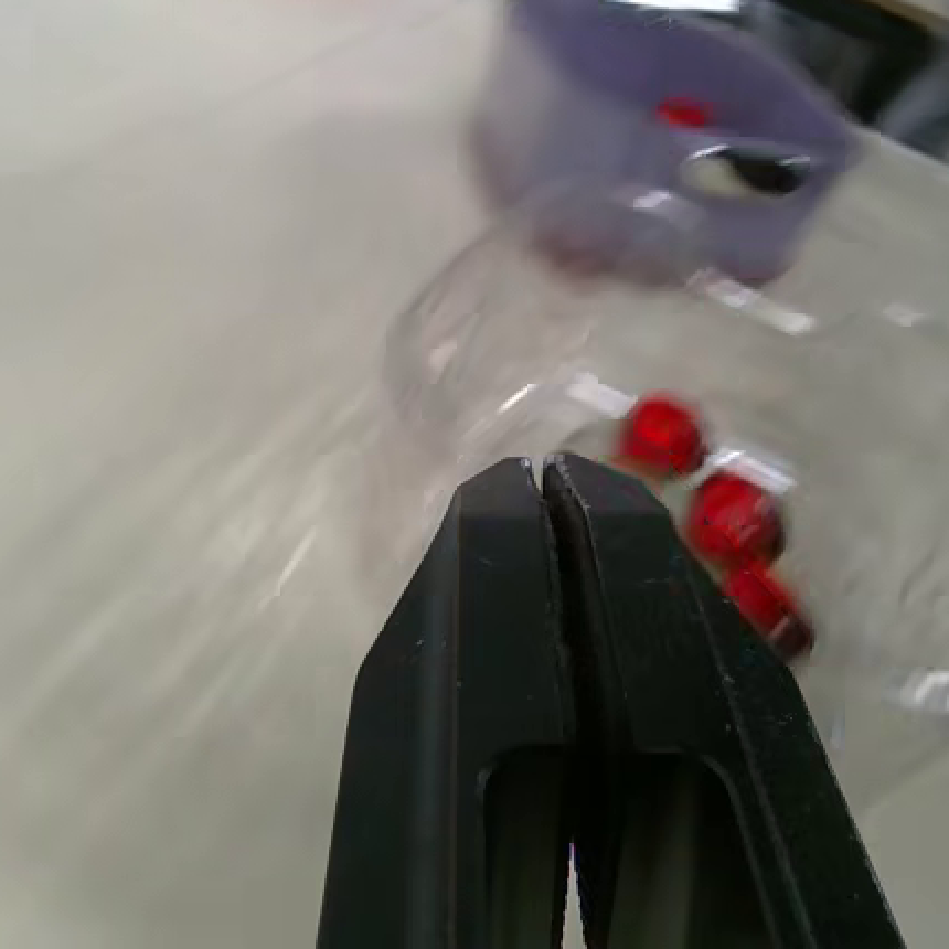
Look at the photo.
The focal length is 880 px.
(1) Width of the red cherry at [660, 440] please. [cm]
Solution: I'd estimate 2.6 cm.
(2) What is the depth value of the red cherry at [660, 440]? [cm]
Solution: Around 28.7 cm.
